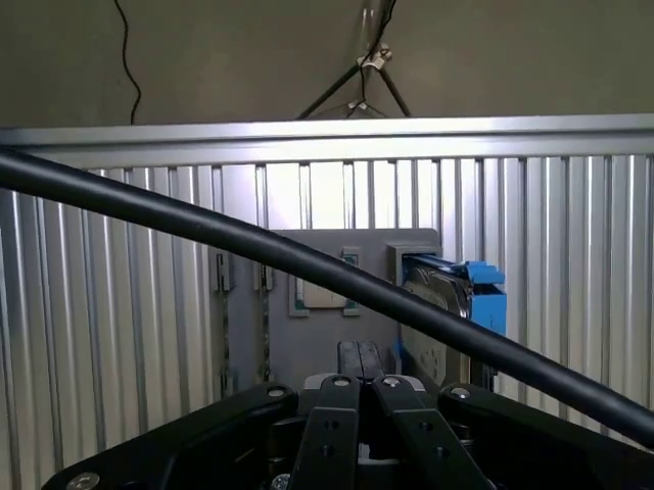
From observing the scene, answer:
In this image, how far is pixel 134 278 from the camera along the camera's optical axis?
1.188ft

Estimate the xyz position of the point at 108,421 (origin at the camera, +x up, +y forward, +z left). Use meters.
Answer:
(-0.158, 0.367, 0.201)

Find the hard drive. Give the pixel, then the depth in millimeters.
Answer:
(455, 296), 226 millimeters

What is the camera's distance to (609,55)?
117.9 cm

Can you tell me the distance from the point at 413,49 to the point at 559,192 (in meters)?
0.955

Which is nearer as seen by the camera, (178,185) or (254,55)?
(178,185)

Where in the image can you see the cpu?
(323, 291)

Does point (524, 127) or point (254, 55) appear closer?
point (524, 127)

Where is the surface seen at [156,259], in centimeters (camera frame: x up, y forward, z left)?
(-0.9, 36.1, 15.3)

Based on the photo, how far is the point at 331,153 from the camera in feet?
1.180

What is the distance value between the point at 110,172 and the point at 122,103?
0.955 m

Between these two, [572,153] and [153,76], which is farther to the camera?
[153,76]

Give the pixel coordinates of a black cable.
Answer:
(307,265)

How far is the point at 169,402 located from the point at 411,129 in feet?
1.092

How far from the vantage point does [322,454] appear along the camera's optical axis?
0.078 meters

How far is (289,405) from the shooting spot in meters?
0.105

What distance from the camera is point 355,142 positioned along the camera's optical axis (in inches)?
14.21

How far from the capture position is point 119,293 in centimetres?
36.2

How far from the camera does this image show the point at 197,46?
1.147m

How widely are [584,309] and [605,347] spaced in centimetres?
4.3
